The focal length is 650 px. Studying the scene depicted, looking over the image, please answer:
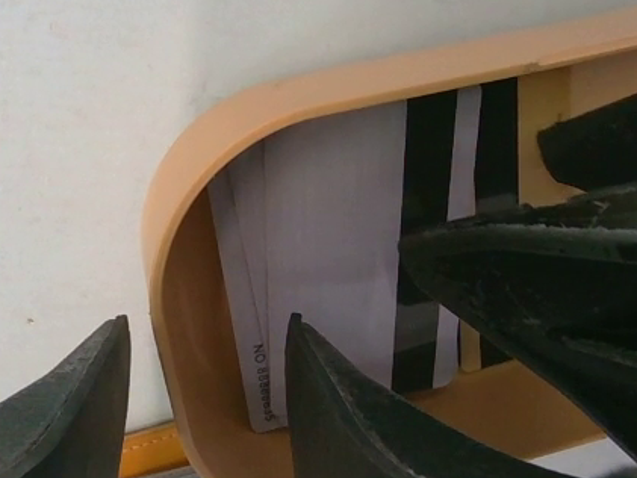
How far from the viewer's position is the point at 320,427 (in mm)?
103

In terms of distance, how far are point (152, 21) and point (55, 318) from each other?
79mm

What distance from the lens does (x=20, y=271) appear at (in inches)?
6.11

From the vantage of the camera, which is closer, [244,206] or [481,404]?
[244,206]

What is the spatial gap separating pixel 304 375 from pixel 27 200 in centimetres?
8.2

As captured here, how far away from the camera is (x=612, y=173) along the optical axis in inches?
6.75

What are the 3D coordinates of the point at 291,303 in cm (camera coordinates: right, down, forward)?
(-0.8, 1.6, 16.8)

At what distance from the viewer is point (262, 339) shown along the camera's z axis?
6.64 inches

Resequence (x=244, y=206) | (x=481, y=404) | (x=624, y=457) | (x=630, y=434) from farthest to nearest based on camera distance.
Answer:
1. (x=624, y=457)
2. (x=481, y=404)
3. (x=244, y=206)
4. (x=630, y=434)

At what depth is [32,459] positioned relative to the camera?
0.223 ft

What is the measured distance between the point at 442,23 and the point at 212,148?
0.249ft

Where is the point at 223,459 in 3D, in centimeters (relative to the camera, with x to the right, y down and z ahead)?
(-2.3, 5.3, 15.5)

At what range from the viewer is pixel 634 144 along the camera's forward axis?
0.164 metres

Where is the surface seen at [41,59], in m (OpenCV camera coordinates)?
(-0.063, -0.041, 0.141)

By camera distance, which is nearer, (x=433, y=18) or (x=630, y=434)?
(x=630, y=434)

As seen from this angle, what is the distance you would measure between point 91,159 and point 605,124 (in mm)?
122

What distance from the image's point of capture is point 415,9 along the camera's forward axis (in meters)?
0.167

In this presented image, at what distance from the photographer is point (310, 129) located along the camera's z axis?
152 mm

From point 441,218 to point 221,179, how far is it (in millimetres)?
60

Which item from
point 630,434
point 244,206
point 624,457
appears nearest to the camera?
point 630,434

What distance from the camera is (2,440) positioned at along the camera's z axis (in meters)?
0.074
